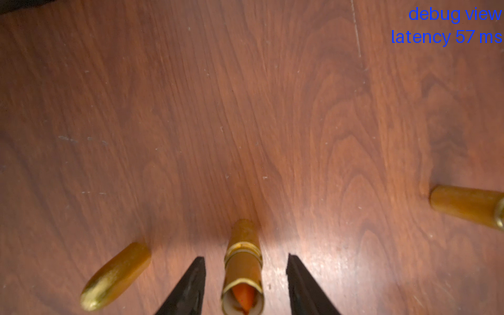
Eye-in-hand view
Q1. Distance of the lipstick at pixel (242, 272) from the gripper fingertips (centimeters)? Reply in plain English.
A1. Distance from the fingertips to the lipstick at pixel (242, 272): 2.5 centimetres.

